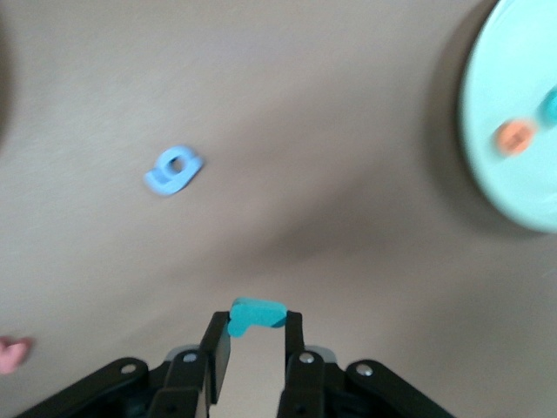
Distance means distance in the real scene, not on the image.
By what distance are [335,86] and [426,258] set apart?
0.15 metres

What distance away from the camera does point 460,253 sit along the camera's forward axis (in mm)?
276

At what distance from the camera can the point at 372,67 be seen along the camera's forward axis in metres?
0.23

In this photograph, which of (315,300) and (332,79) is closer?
(332,79)

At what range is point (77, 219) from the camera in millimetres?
227

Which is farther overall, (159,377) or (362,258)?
(362,258)

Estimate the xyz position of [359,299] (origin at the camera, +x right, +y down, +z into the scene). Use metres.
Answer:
(0.064, 0.072, 0.273)

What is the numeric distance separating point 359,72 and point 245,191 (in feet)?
0.38

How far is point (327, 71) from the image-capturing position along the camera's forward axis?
230mm

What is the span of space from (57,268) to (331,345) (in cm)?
21.5

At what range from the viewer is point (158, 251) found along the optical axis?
0.789 feet

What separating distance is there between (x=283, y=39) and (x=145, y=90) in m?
0.10

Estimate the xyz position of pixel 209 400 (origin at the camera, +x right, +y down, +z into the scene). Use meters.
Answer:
(-0.026, 0.069, 0.122)

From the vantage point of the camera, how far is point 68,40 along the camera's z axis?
8.05 inches

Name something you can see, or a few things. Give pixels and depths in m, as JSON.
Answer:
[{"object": "green plate", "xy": [496, 165], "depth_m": 0.255}]

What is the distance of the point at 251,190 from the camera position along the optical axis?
24.1 centimetres

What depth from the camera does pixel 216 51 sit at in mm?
217
